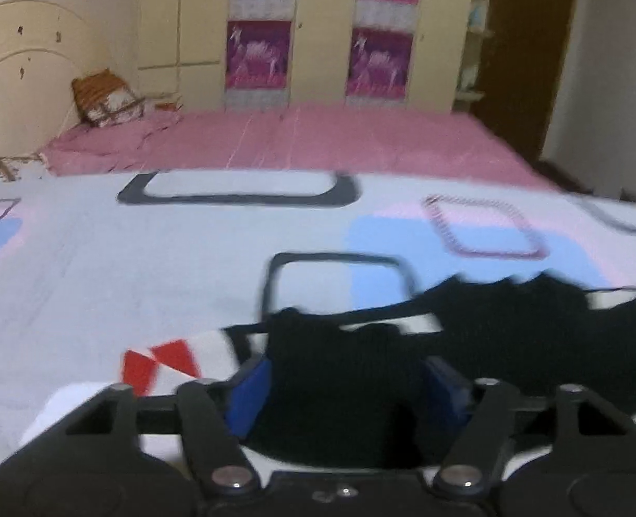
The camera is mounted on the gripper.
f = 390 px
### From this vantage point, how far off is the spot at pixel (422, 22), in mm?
Somewhere near 2068 mm.

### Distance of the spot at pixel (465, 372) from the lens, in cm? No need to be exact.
The camera is 20 cm from the spot at pixel (465, 372).

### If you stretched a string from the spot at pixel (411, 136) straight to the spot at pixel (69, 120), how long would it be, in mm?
The distance is about 1453 mm.

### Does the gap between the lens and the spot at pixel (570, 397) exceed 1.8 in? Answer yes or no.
Yes.

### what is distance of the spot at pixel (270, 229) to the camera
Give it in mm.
Its depth is about 327 mm.

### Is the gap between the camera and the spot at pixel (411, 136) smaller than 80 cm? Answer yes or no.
No.

